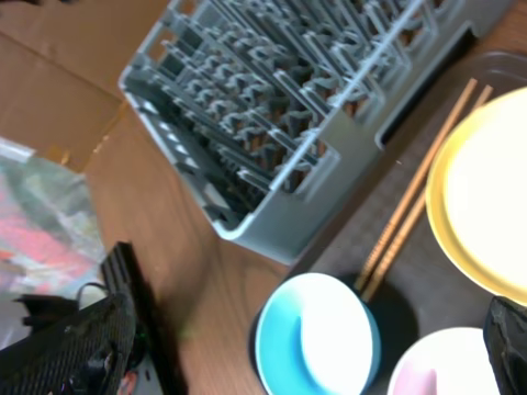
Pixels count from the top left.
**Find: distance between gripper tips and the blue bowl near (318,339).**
about 281 mm

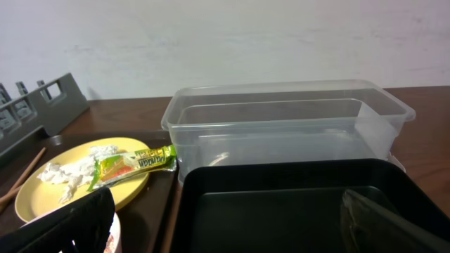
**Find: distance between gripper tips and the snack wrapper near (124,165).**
about 283 mm

